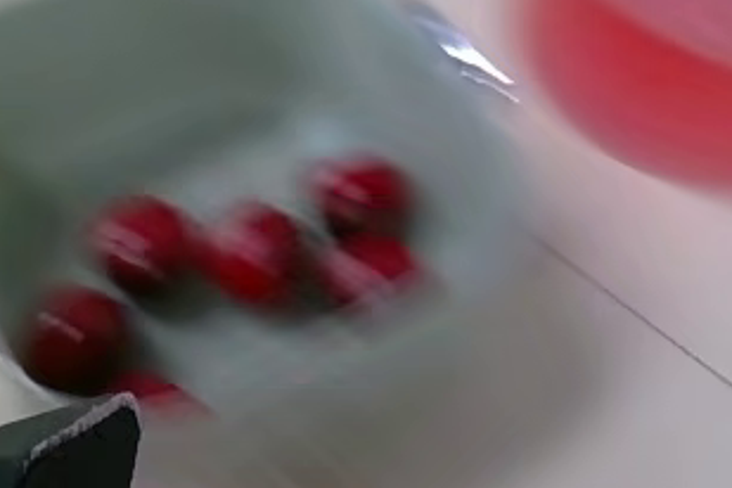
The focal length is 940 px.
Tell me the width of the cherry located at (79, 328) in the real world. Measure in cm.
About 2.5 centimeters.

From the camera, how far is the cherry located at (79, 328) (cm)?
About 25.9 centimeters.

